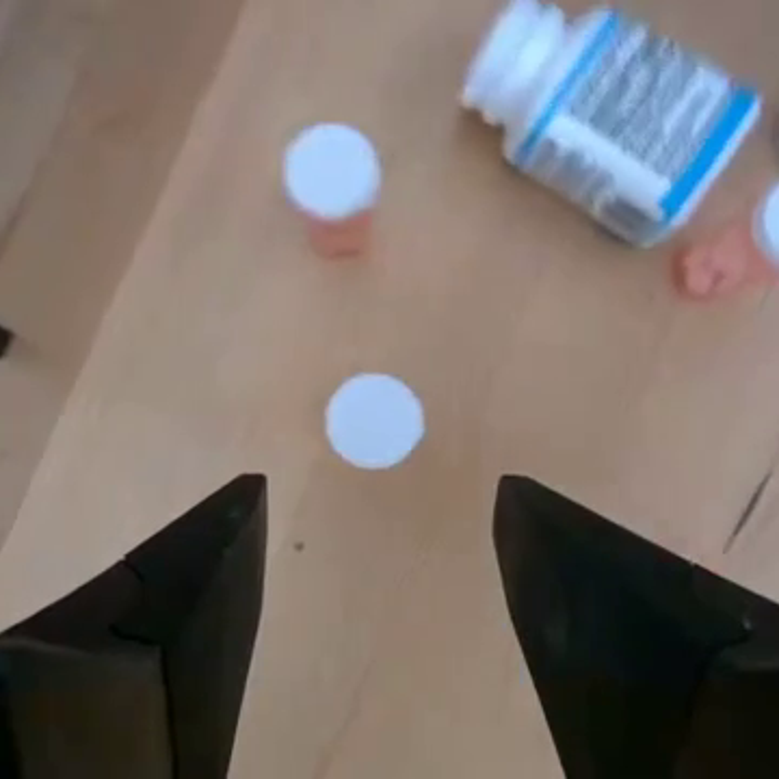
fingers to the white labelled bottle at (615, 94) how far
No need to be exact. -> 17 cm
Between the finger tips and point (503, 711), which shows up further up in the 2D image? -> The finger tips
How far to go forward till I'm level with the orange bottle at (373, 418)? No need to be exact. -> 8 cm
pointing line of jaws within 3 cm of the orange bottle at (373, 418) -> Yes
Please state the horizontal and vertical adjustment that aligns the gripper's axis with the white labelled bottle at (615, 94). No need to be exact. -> Right: 8 cm, then up: 7 cm
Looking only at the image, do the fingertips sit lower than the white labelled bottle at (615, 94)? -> Yes
